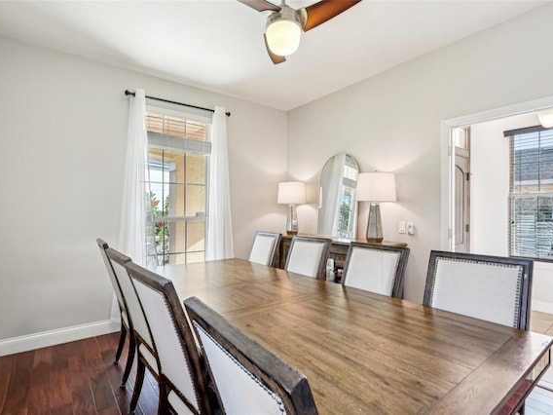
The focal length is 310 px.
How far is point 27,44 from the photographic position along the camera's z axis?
2.88m

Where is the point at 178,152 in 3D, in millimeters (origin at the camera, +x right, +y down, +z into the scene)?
(-1182, -668, 3792)

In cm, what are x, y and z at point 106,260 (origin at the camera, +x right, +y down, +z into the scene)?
(-112, 35, 209)

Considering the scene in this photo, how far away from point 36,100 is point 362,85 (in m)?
3.32

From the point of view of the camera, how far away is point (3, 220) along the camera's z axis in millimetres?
2767

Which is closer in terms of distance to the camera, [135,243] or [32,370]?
[32,370]

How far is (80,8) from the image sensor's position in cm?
235

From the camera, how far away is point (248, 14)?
239cm

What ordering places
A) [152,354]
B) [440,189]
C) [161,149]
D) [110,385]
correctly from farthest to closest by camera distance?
1. [161,149]
2. [440,189]
3. [110,385]
4. [152,354]

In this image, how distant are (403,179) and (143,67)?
2.98m

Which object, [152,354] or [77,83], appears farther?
[77,83]

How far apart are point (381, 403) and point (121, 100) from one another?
11.7 ft

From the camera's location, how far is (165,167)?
12.1ft

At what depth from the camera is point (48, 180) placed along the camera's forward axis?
2.95m

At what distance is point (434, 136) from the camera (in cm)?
293

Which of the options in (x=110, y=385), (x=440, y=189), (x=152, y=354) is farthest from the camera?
(x=440, y=189)

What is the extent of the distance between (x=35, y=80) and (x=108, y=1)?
1240 millimetres

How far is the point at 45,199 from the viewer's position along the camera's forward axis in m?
2.94

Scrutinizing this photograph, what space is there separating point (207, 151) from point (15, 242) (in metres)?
2.10

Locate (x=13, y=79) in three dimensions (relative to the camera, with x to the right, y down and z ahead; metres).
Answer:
(-2.34, -1.14, 2.82)

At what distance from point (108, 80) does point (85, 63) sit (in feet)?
0.77

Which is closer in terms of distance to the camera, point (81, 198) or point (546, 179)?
point (81, 198)

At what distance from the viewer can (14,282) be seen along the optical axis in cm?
281
